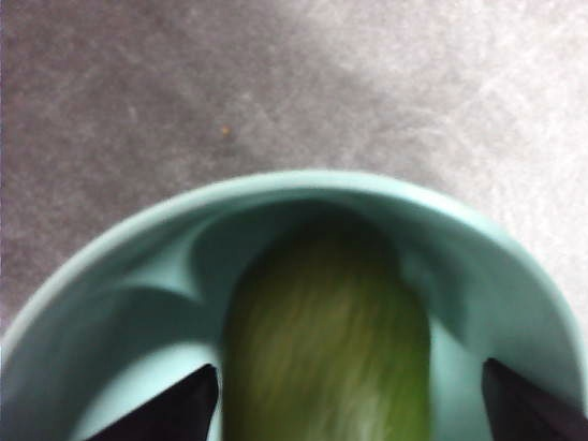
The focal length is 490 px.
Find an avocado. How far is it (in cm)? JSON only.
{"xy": [327, 376], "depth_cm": 9.7}
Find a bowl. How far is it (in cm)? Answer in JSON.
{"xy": [483, 259], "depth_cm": 12.5}
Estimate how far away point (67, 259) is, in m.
0.133
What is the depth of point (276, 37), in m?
0.127
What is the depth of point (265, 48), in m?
0.127
